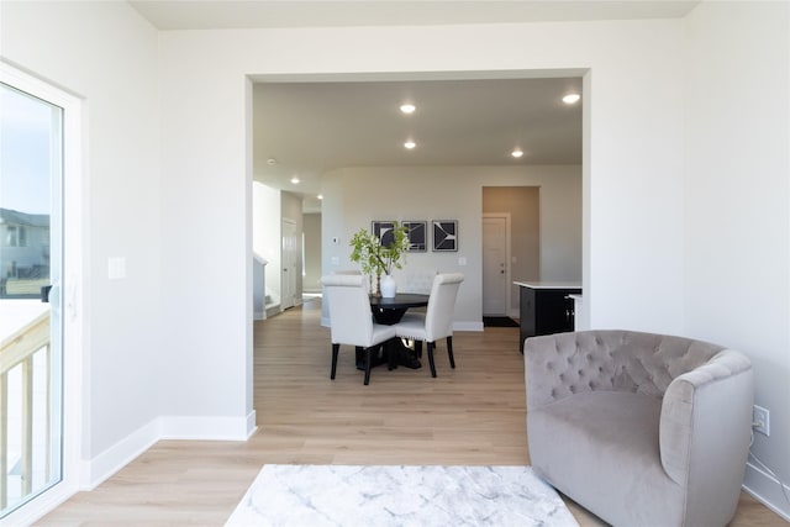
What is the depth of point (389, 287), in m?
4.277
